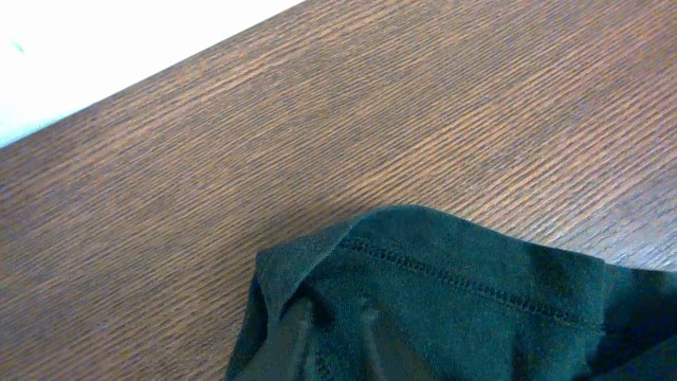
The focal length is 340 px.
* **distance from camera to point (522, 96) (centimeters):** 14.2
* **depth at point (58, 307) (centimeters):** 12.0
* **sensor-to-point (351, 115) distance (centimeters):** 14.0
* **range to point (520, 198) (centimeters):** 12.9
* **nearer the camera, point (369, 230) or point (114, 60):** point (369, 230)
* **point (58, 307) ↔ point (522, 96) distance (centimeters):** 19.4
